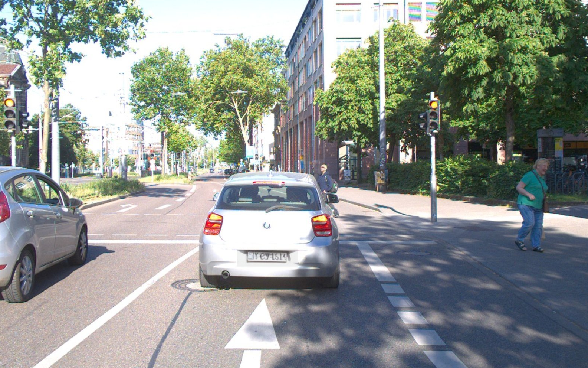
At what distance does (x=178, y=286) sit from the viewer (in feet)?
25.6

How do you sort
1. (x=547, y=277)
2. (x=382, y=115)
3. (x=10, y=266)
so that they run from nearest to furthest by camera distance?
(x=10, y=266) → (x=547, y=277) → (x=382, y=115)

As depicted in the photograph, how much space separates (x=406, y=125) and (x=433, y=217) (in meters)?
20.9

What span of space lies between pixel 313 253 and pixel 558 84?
18.1m

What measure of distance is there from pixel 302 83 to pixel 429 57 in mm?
49161

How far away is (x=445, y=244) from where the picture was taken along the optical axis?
479 inches

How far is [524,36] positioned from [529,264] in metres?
18.2

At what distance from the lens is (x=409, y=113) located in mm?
37576

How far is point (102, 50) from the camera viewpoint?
20300 millimetres

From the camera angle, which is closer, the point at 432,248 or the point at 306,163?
the point at 432,248

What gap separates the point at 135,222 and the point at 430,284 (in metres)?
10.5

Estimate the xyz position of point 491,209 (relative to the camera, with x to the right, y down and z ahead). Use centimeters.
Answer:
(658, 79, 2007)

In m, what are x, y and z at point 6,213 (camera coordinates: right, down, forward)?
(-3.04, 0.30, 6.28)

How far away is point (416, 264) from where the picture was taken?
9609mm

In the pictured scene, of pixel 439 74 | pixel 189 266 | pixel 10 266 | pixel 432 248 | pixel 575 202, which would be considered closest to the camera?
pixel 10 266

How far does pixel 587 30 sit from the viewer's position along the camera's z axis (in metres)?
21.5

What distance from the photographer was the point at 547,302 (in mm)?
6983

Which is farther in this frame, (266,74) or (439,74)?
(266,74)

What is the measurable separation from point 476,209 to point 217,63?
204 ft

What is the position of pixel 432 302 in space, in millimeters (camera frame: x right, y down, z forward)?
(1574, 1282, 6875)

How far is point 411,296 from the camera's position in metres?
7.16

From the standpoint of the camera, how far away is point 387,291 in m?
7.39

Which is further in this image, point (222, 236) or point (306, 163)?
point (306, 163)
